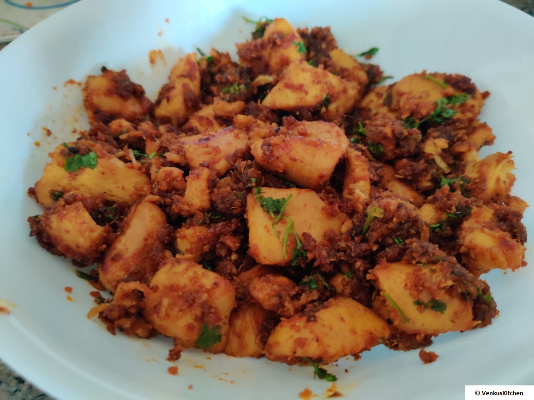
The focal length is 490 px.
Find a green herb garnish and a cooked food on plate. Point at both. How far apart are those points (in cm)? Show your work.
Green herb garnish: at (432, 305), depth ~ 15.9 cm
Cooked food on plate: at (286, 204), depth ~ 17.5 cm
Difference in the image plane ~ 5.7 cm
Depth difference = 17.5 - 15.9 = 1.6 cm
Distance = sqrt(difference in the image plane**2 + depth difference**2) = sqrt(5.7**2 + 1.6**2) = 5.9 cm
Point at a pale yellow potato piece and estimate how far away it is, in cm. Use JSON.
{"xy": [327, 333], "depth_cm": 15.5}
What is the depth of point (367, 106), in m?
0.234
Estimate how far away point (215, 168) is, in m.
0.191
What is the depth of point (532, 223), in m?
0.189
